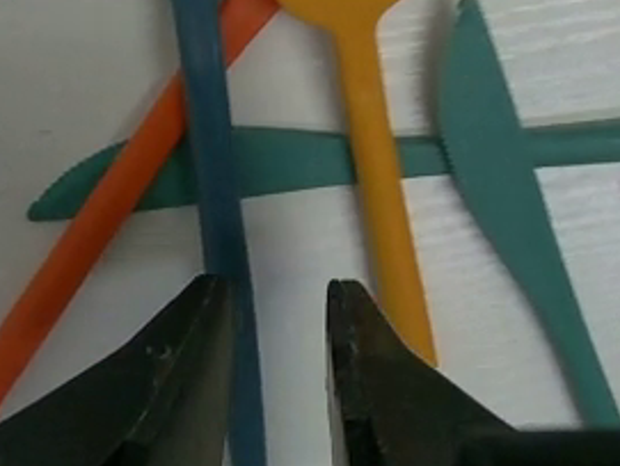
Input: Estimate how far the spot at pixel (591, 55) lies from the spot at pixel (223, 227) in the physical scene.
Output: 7 centimeters
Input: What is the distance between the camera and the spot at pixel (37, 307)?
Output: 16 centimeters
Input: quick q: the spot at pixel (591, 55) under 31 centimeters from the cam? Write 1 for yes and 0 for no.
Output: 1
